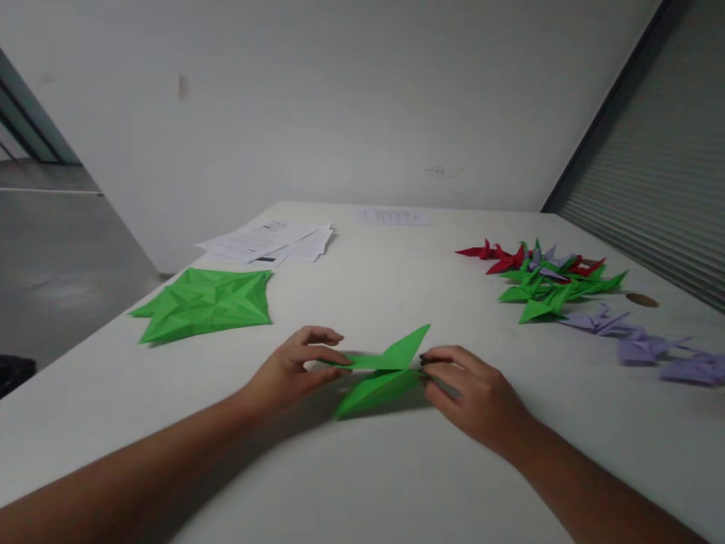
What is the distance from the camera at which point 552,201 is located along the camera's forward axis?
1.065m

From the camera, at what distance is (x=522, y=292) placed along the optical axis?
0.544 meters

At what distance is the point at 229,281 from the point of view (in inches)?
22.81

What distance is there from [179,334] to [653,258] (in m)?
1.142

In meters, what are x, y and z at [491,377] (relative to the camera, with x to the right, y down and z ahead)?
(0.135, 0.145, 0.279)

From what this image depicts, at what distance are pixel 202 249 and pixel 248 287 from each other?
0.282m

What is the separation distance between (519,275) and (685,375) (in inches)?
12.22

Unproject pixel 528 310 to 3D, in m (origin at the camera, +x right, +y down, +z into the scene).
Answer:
(0.306, 0.093, 0.487)

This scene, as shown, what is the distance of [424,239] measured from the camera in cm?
78.1

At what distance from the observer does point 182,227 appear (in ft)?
4.015

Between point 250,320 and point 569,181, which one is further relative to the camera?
point 569,181

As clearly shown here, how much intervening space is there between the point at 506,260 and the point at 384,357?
1.552 feet

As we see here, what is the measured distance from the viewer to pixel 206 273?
61.2 cm

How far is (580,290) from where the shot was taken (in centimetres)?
53.3

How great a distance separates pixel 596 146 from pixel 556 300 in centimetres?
89.3

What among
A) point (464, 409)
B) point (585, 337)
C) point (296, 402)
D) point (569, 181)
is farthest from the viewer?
point (569, 181)

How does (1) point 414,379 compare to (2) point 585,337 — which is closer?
(1) point 414,379

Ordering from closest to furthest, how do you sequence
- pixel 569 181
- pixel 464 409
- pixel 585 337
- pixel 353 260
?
pixel 464 409, pixel 585 337, pixel 353 260, pixel 569 181

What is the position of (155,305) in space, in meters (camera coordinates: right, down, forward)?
(-0.377, 0.080, 0.507)

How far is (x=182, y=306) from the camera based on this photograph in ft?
1.656

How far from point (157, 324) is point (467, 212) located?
1.032 meters

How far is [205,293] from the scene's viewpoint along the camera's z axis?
541 mm

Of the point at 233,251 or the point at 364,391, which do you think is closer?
the point at 364,391
